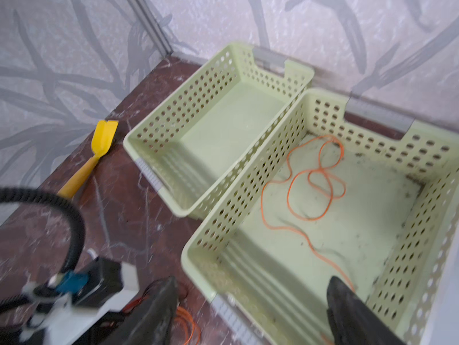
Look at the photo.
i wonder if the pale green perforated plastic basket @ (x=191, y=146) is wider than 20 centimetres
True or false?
true
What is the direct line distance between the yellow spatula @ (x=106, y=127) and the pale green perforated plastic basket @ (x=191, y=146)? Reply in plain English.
Straight line: 24.8 centimetres.
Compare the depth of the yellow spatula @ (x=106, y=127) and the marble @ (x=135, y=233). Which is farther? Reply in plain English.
The yellow spatula sits farther back.
